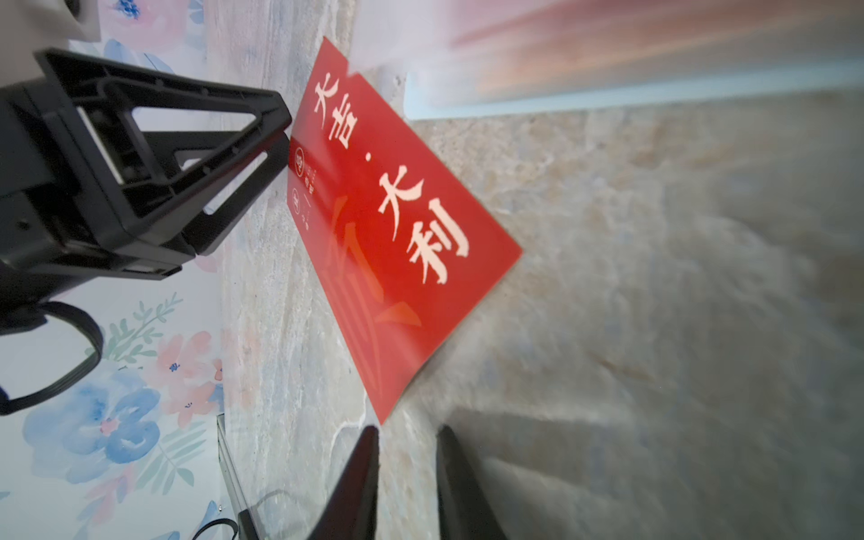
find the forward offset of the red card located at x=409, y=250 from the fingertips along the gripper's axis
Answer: roughly 3.6 cm
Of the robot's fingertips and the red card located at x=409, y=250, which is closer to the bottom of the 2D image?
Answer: the robot's fingertips
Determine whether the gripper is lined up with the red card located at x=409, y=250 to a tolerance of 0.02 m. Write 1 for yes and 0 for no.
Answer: 0
